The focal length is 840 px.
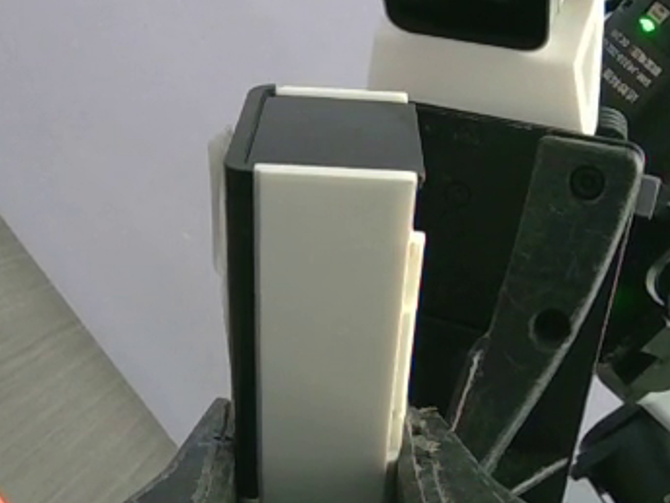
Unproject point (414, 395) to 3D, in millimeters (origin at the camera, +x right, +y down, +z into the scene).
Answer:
(21, 37, 214)

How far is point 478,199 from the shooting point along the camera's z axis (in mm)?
203

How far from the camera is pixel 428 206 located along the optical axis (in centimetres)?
20.8

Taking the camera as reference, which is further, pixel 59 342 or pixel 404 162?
pixel 59 342

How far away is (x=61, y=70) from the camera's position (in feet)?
2.845

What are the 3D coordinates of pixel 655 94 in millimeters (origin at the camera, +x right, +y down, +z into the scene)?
(96, -47, 253)

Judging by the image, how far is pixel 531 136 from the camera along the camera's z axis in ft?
0.646

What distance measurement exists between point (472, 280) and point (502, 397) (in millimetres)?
38

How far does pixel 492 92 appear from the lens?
8.11 inches

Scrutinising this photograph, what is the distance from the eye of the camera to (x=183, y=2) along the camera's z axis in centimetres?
84.9

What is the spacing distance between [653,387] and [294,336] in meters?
0.255

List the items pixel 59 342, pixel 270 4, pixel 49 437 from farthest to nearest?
pixel 270 4 → pixel 59 342 → pixel 49 437

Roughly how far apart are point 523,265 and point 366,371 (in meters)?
0.089

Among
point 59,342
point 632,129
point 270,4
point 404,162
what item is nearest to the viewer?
point 404,162

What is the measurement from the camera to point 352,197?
9.5 cm

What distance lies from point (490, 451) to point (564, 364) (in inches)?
1.41

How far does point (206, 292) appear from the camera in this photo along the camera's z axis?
87.8 cm

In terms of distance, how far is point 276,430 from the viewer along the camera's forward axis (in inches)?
4.32

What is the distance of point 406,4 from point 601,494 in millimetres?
423

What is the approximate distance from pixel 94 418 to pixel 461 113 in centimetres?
63.5

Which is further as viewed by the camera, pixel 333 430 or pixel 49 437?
pixel 49 437

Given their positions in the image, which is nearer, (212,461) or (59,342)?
(212,461)

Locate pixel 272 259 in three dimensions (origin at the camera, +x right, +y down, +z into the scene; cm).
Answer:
(-0.7, 0.1, 9.8)
